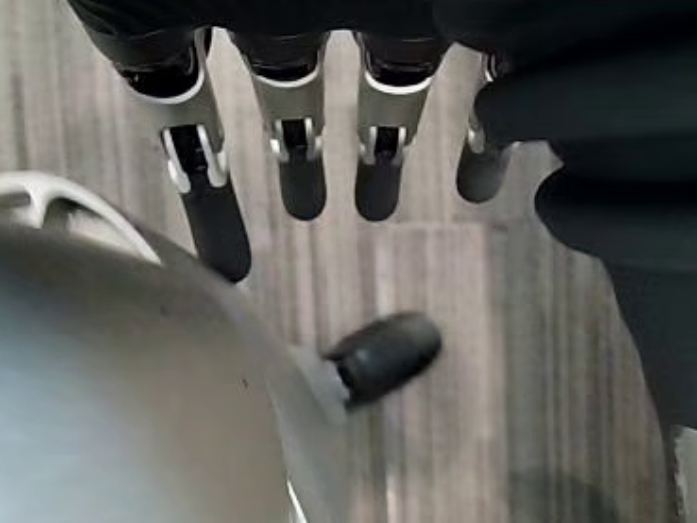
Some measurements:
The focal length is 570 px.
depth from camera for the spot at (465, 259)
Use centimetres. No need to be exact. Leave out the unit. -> 57
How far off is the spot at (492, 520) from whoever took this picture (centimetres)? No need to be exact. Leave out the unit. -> 55
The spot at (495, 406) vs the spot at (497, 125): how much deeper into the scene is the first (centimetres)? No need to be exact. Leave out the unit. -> 49
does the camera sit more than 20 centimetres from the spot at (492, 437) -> yes
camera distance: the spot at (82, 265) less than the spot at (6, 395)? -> no
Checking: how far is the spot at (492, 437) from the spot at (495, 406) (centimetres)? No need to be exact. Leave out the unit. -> 3
